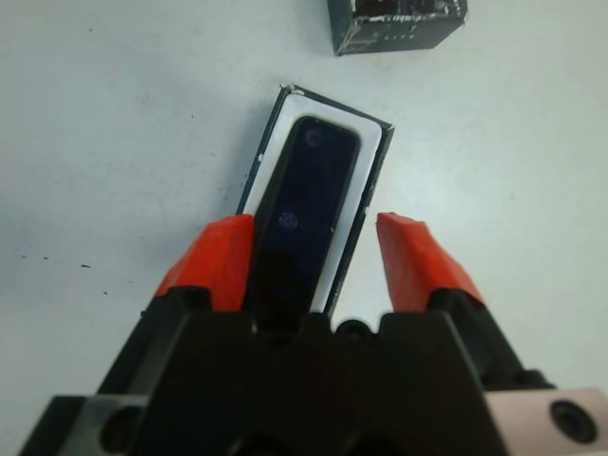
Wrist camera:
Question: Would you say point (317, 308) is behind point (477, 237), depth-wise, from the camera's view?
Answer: no

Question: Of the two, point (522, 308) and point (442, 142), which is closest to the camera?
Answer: point (442, 142)

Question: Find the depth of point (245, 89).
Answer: approximately 13.0 cm

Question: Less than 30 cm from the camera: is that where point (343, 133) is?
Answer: yes

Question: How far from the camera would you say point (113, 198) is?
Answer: approximately 12.4 cm

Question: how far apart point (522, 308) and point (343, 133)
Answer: approximately 16.0 cm

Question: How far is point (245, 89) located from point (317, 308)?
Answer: approximately 10.5 cm

